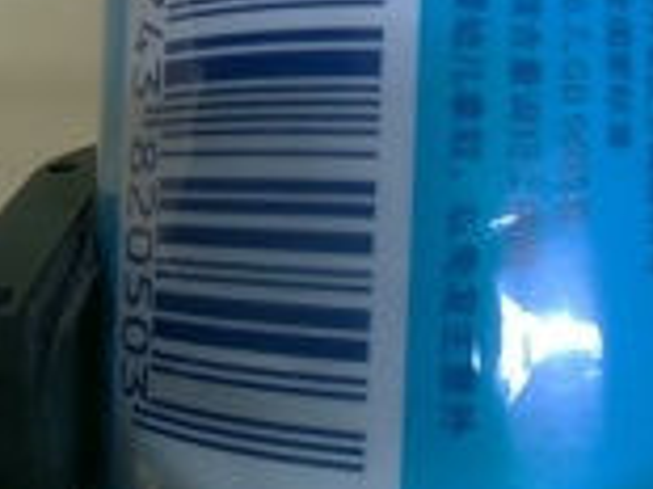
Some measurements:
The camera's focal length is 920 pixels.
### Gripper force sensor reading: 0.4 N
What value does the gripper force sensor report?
0.4 N

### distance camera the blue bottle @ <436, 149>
The depth of the blue bottle @ <436, 149> is 2.5 inches.

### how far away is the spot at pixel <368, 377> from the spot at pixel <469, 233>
The spot at pixel <368, 377> lies at a distance from the spot at pixel <469, 233> of about 0.5 inches.

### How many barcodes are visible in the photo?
There is one barcode visible.

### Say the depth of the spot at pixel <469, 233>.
The z-distance from the camera to the spot at pixel <469, 233> is 2.5 inches.

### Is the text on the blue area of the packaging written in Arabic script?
No, the text on the blue area is not written in Arabic script.

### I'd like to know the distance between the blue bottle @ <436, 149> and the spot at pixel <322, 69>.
The vector from the blue bottle @ <436, 149> to the spot at pixel <322, 69> has a length of 0.4 inches.

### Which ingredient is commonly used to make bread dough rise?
Yeast

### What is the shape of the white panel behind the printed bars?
The white panel appears rectangular.

